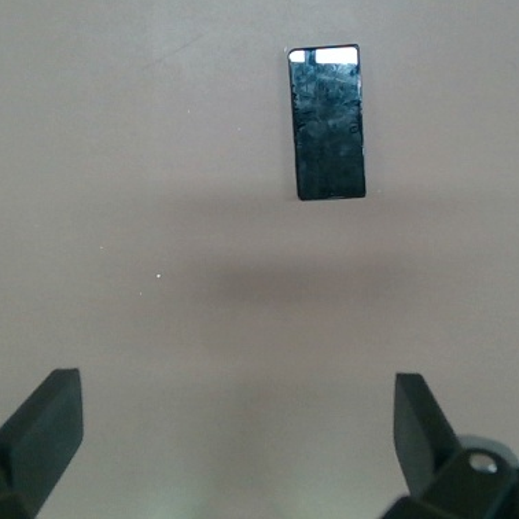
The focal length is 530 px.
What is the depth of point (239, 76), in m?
0.55
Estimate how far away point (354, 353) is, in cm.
60.0
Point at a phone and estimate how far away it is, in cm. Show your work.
Position in the image: (324, 73)
Edge pixels: (323, 47), (333, 198)
Size in pixels = √((333 - 323)² + (198 - 47)²) = 151 px
Actual size ≈ 15.6 cm
Distance from the camera = focal length × actual size / size in pixels = 530 × 15.6 / 151 = 54.8 cm
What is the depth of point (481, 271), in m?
0.58
